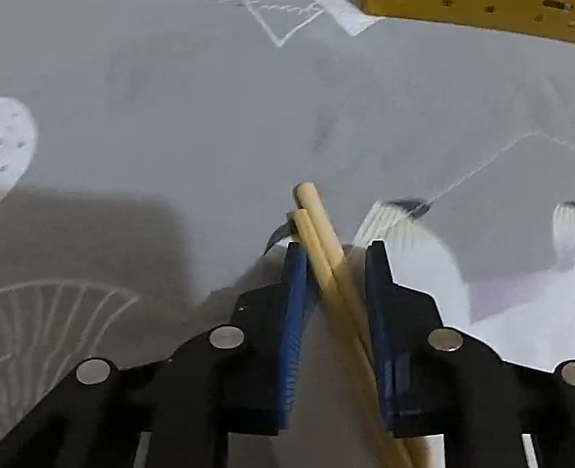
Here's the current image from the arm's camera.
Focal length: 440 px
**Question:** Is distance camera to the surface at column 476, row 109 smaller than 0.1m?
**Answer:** No

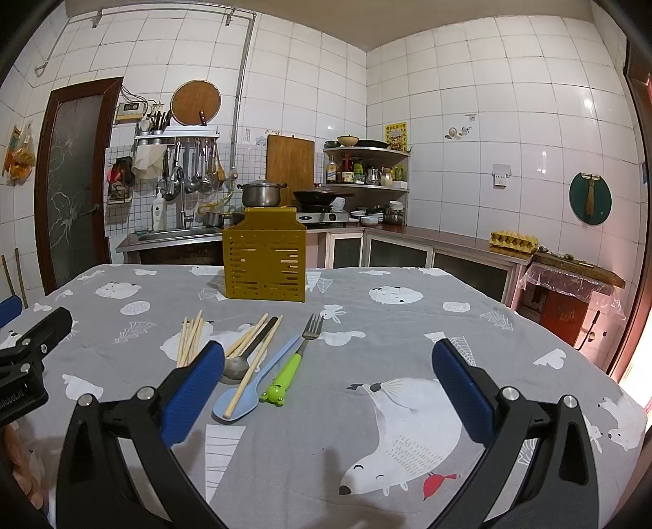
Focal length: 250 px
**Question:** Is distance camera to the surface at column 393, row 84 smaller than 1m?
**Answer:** No

